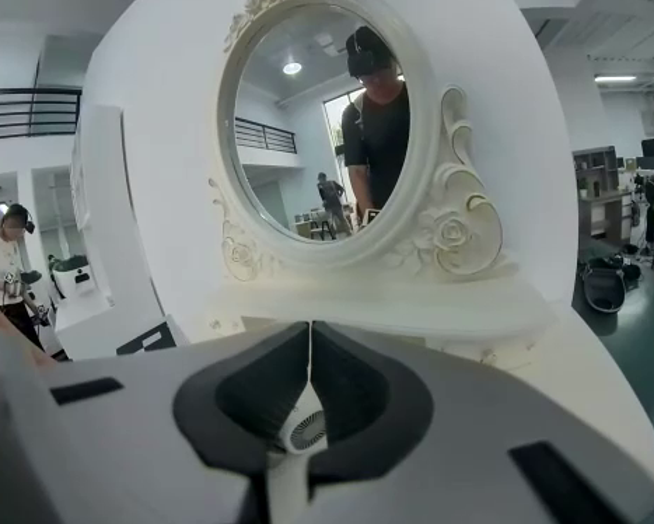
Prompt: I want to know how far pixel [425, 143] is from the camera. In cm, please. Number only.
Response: 28.5

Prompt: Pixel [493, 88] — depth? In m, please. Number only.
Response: 0.220

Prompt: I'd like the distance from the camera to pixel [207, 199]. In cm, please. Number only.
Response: 54.2

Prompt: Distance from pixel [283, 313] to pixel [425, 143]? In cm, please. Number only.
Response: 40.2

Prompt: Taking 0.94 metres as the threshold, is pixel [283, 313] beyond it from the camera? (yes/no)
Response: No

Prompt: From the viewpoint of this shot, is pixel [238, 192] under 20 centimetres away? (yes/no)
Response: No

